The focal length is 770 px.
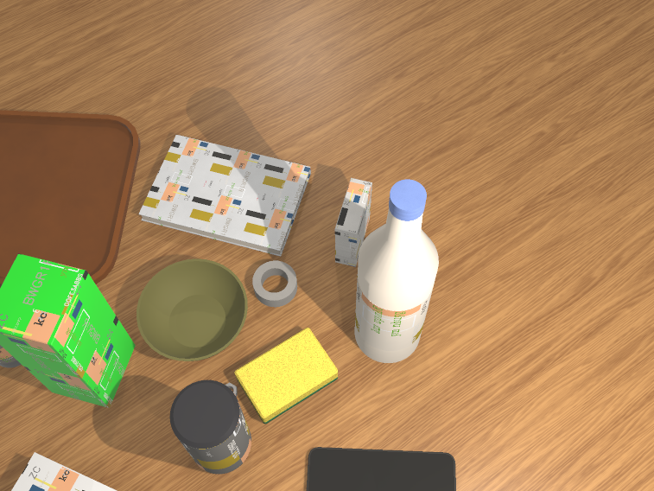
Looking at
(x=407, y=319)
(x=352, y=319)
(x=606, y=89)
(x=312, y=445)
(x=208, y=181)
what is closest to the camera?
(x=407, y=319)

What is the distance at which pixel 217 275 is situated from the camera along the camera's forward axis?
0.900 meters

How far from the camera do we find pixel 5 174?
99.7 cm

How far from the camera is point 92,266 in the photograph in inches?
36.73

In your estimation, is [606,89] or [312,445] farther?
[606,89]

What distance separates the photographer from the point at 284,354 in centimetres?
85.3

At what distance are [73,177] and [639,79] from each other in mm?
776

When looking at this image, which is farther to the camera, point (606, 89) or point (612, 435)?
point (606, 89)

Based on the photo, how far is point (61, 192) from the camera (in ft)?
3.226

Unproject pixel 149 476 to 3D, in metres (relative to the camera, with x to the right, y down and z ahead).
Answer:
(-0.188, 0.245, 0.818)

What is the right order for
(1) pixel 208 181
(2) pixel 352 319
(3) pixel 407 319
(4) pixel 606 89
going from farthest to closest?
(4) pixel 606 89 → (1) pixel 208 181 → (2) pixel 352 319 → (3) pixel 407 319

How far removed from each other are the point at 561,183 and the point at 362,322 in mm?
353

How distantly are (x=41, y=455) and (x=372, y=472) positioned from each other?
0.345 m

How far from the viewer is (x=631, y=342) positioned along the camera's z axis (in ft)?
2.892

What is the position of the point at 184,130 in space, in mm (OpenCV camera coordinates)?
(-191, -154, 1031)

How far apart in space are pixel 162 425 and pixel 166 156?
13.60 inches

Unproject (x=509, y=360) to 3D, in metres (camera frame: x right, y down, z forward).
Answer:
(0.207, 0.131, 0.873)

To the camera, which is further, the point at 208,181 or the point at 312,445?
the point at 208,181

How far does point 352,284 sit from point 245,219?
0.154 m

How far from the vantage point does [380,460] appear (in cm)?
81.5

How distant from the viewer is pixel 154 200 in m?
0.961

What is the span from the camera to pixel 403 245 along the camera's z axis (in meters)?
0.671

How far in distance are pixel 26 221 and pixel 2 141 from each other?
0.442 ft
